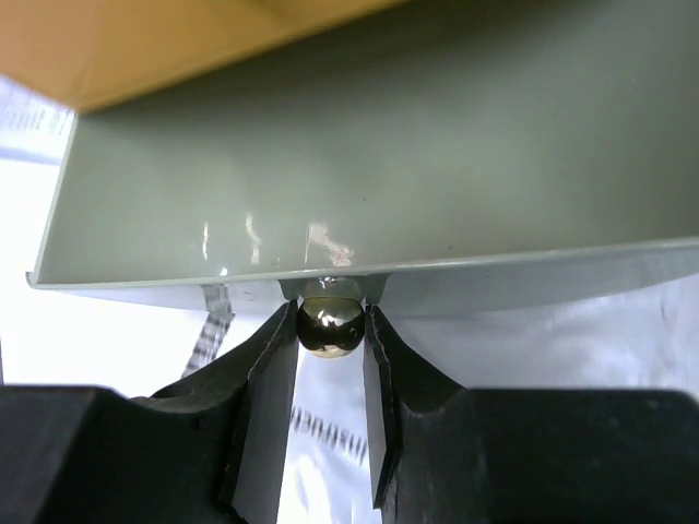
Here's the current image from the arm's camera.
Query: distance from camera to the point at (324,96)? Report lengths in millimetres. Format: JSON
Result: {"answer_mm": 204}
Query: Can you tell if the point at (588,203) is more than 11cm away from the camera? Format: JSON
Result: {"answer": true}
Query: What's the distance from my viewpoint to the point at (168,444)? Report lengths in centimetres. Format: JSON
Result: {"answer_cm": 4.7}
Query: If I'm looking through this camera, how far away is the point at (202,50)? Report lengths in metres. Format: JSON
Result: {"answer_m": 0.138}
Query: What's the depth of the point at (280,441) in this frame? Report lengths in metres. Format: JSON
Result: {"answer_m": 0.111}
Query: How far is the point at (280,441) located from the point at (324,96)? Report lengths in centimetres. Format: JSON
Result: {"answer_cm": 15.8}
